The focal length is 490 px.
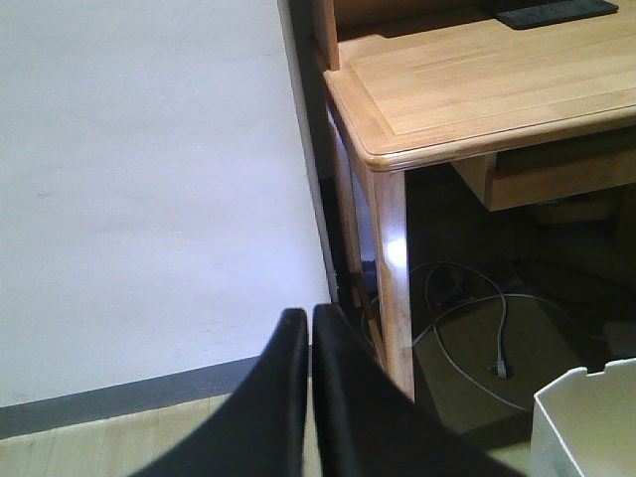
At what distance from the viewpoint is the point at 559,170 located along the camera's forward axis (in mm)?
598

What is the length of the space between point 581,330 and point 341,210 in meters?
0.661

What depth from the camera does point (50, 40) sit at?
0.708 metres

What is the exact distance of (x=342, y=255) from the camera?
132.3 centimetres

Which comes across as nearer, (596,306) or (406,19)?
(406,19)

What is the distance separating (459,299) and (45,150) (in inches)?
41.92

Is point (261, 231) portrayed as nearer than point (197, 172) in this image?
No

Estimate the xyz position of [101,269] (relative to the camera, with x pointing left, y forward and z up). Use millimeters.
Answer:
(395, 948, -101)

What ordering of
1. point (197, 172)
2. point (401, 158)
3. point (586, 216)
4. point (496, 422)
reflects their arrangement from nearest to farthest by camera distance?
1. point (401, 158)
2. point (197, 172)
3. point (496, 422)
4. point (586, 216)

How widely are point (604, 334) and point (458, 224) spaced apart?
1.755ft

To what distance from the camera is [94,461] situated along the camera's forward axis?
1111 millimetres

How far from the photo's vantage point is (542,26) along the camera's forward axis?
81.3cm

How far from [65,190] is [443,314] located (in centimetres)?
96.9

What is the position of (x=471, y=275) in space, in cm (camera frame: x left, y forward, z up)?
(-47.1, 142.5, -16.9)

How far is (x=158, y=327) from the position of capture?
105.1 cm

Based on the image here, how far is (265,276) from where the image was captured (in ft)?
3.330

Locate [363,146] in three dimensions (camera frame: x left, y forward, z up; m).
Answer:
(-0.065, 0.578, 0.083)

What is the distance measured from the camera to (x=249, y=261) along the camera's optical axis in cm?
98.8

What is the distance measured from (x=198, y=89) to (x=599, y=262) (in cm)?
121.1

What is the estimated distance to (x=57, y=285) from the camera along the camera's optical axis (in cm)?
95.5

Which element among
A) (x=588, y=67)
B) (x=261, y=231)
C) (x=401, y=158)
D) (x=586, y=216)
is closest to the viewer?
(x=401, y=158)

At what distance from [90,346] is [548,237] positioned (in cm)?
129.0

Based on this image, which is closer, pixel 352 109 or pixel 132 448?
pixel 352 109
